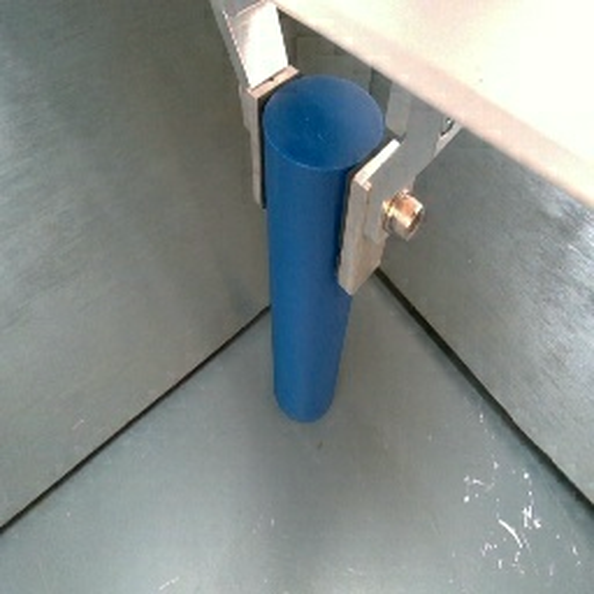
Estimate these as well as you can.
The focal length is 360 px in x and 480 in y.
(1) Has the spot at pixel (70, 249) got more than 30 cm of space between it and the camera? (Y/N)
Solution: N.
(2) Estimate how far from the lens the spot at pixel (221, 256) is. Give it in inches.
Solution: 9
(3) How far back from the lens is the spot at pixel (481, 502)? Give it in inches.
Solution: 8
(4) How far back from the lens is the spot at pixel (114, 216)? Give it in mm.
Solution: 206
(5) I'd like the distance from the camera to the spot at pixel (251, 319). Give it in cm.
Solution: 25
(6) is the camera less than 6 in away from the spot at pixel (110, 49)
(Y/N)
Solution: N.
